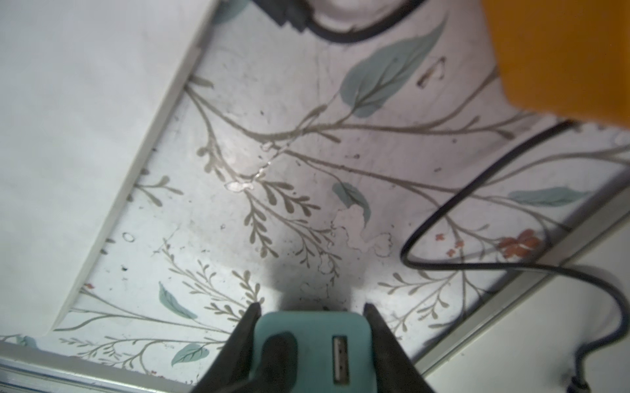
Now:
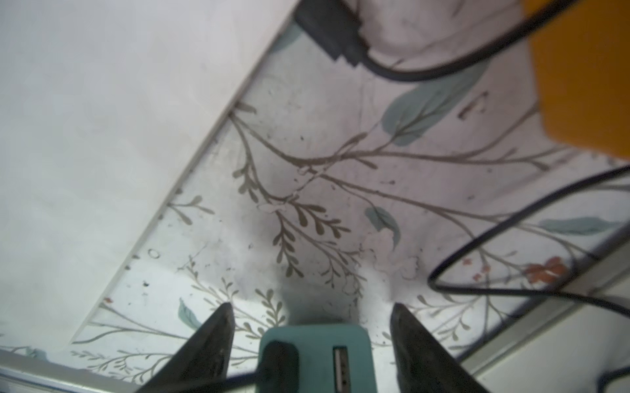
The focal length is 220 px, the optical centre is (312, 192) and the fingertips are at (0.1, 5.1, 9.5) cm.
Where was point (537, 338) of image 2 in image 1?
[511, 312]
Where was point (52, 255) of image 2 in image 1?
[22, 238]
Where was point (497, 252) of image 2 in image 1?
[469, 227]
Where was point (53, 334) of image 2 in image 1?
[35, 321]
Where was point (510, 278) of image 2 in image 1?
[484, 253]
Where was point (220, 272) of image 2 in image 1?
[195, 254]
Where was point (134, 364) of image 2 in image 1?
[122, 350]
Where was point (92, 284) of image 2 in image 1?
[64, 268]
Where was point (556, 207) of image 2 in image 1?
[524, 177]
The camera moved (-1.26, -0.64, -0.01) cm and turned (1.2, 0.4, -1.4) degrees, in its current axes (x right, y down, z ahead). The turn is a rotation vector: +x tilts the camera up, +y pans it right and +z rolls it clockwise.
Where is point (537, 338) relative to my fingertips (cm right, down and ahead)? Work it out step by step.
In image 1: (511, 312)
Lens distortion: small
Without the rotation = (511, 312) rotated by (-1.2, -0.4, 1.4) degrees = (508, 322)
Disparity in x = 508 - 537 = -29 px
Pixels from centre = 508 - 312 = 196 px
Depth = (focal length * move right - pixels from centre * move ahead) / disparity = (220 * (-1.26) - 196 * (-0.01)) / (-29) = (-277.2 - (-1.96)) / (-29) = -275.24 / (-29) = 9.5 cm
Right of the camera ~ 9.7 cm
Down from the camera ~ 5.9 cm
Offset = (right, down, depth) - fingertips = (9.7, 5.9, 9.5) - (0.1, 5.1, 9.5) = (9.6, 0.8, 0.0) cm
Between the fingers? no
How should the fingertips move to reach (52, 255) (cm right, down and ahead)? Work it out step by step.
In image 1: (22, 238)
Lens distortion: small
Without the rotation = (22, 238) rotated by (-1.2, -0.4, 1.4) degrees = (15, 236)
Disparity in x = 15 - 52 = -37 px
Pixels from centre = 15 - 312 = -297 px
Depth = (focal length * move right - pixels from centre * move ahead) / disparity = (220 * (-1.26) - (-297) * (-0.01)) / (-37) = (-277.2 - 2.97) / (-37) = -280.17 / (-37) = 7.6 cm
Right of the camera ~ -9.0 cm
Down from the camera ~ 2.0 cm
Offset = (right, down, depth) - fingertips = (-9.0, 2.0, 7.6) - (0.1, 5.1, 9.5) = (-9.1, -3.1, -1.9) cm
Between the fingers? no
